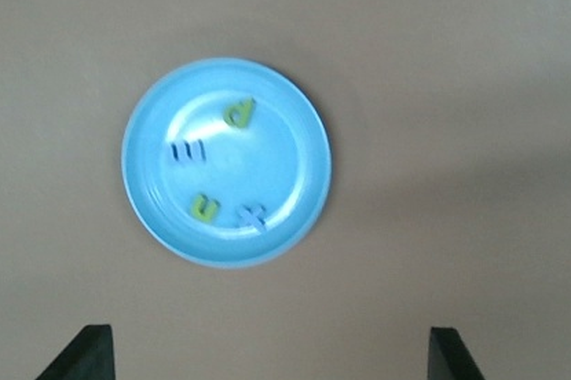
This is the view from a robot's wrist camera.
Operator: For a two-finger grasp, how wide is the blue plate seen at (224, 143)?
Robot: about 201 mm
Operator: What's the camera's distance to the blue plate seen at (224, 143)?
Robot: about 531 mm
